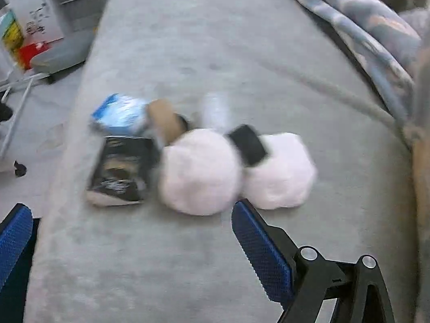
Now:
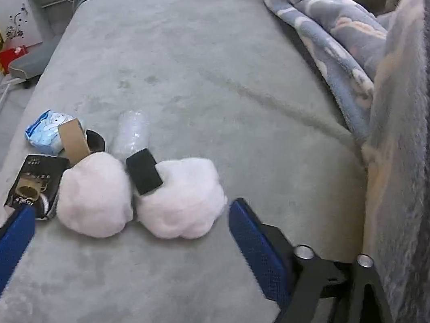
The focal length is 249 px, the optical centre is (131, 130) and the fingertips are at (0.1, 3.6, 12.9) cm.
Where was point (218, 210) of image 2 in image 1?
[311, 181]
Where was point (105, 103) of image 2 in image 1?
[175, 88]
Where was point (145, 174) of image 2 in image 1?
[248, 147]
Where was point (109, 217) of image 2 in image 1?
[224, 190]
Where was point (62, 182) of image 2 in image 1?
[166, 159]
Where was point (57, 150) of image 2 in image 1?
[137, 131]
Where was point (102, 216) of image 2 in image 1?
[218, 190]
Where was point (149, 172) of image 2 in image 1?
[251, 146]
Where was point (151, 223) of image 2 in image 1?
[256, 195]
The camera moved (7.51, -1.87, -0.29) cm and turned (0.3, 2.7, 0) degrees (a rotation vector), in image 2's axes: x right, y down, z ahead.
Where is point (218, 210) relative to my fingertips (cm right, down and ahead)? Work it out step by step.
Match in image 1: (311, 181)
Lens distortion: too large to triangulate
Estimated depth ≈ 17.3 cm
Right of the camera ≈ 6.6 cm
Down from the camera ≈ 6.0 cm
Offset = (right, down, depth) - fingertips = (6.6, 6.0, 17.3) - (0.1, 3.6, 12.9) = (6.5, 2.4, 4.4) cm
Is that point where the fingertips would close? no
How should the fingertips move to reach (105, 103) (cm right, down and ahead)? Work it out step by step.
Match in image 1: (175, 88)
Lens distortion: small
Without the rotation = (175, 88) rotated by (-0.3, -2.7, 0) degrees = (163, 90)
Disparity in x = 163 - 105 = 58 px
Pixels from centre = 163 - 131 = 32 px
Depth = (focal length * move right - pixels from centre * move ahead) / disparity = (249 * 7.51 - 32 * (-0.29)) / 58 = (1869.99 - (-9.28)) / 58 = 1879.27 / 58 = 32.4 cm
Right of the camera = (x - centre x) * depth / focal length = (105 - 131) * 32.4 / 249 = -3.4 cm
Down from the camera = (y - centre y) * depth / focal length = (103 - 130) * 32.4 / 249 = -3.5 cm
Offset = (right, down, depth) - fingertips = (-3.4, -3.5, 32.4) - (0.1, 3.6, 12.9) = (-3.5, -7.1, 19.5) cm
Is that point where the fingertips would close? no
